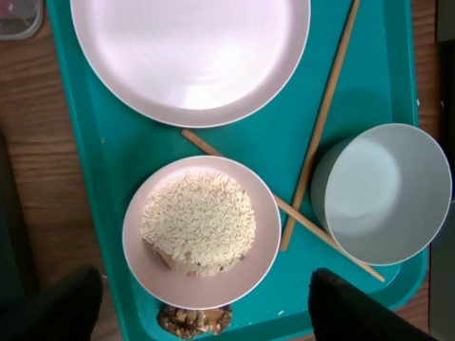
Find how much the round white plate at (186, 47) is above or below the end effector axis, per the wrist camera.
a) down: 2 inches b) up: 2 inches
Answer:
b)
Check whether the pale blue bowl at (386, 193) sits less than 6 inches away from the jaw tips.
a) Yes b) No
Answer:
b)
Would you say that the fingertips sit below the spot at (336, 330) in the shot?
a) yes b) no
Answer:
b)
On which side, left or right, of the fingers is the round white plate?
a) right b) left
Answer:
b)
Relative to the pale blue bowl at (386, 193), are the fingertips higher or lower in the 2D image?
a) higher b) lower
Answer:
b)
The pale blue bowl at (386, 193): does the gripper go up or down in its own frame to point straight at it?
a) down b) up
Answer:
a)
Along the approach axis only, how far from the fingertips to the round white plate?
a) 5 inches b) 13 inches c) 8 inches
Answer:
c)
